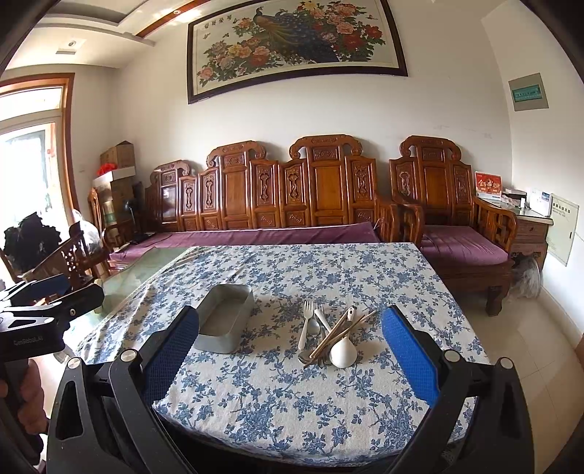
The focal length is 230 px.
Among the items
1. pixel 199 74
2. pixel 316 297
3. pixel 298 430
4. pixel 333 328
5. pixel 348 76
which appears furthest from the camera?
pixel 199 74

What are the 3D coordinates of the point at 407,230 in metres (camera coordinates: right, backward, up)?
(0.638, -1.106, 0.083)

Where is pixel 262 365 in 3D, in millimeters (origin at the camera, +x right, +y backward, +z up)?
(-57, -406, -241)

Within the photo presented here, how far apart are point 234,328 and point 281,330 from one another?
0.115 metres

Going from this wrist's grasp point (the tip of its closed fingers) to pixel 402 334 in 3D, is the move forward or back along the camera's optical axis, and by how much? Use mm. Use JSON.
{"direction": "back", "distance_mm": 44}

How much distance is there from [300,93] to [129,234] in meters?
1.883

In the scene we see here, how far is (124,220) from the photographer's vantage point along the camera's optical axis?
5.420 feet

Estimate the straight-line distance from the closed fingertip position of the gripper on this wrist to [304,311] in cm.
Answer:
45.0

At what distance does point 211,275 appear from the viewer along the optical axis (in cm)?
78.8

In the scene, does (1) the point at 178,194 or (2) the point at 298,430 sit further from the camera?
(1) the point at 178,194

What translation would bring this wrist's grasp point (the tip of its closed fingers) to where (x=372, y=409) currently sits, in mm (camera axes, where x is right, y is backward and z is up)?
(134, -152, -234)

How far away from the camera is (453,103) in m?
1.129

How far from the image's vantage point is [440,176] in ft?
4.329

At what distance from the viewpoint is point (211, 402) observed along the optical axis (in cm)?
31.8

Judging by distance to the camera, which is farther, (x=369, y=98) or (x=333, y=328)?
(x=369, y=98)

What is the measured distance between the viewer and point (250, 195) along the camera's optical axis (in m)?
1.663

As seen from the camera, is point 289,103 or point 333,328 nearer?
point 333,328

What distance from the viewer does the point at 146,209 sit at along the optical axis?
190.6 centimetres

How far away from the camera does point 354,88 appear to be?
1.302m

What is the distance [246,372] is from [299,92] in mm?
1733

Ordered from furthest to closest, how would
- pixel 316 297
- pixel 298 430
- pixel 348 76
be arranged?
1. pixel 348 76
2. pixel 316 297
3. pixel 298 430

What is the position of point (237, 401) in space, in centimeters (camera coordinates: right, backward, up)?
(-9.4, -32.3, -27.8)

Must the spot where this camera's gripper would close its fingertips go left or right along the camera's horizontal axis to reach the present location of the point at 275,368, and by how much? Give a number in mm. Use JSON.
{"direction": "left", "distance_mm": 31}

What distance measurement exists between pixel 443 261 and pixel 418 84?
133.8cm

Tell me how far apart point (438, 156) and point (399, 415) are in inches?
65.67

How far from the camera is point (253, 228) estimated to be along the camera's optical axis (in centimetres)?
169.6

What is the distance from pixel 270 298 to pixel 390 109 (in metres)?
1.549
